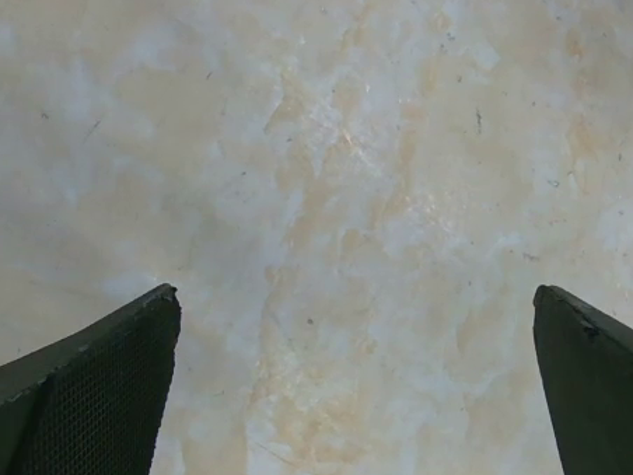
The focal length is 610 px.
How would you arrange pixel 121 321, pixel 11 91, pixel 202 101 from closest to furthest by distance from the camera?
pixel 121 321, pixel 11 91, pixel 202 101

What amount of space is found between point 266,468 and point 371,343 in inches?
2.54

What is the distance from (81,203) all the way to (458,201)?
15.7 cm

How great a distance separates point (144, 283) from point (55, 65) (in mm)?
83

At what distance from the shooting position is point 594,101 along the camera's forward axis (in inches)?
11.81

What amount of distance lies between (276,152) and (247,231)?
34 mm

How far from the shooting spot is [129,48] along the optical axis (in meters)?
0.226

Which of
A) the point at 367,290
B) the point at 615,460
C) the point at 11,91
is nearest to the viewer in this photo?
the point at 615,460

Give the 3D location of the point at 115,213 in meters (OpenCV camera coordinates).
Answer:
(-0.072, -0.009, 0.223)

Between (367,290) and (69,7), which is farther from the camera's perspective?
(367,290)

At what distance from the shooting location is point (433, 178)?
0.267 m

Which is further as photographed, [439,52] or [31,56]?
[439,52]

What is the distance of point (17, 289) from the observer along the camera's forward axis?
0.213 meters

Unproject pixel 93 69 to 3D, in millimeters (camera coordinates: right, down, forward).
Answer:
(-80, -61, 222)

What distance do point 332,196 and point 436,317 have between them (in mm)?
72

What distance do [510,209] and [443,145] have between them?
0.152ft

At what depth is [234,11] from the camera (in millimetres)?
239

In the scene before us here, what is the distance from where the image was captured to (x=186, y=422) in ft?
0.757

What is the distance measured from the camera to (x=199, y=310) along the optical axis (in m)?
0.233

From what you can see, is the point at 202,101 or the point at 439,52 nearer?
the point at 202,101

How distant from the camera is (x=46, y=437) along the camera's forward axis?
0.089 m

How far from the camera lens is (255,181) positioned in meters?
0.241

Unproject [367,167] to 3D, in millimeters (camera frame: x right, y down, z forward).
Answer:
(22, -30, 257)
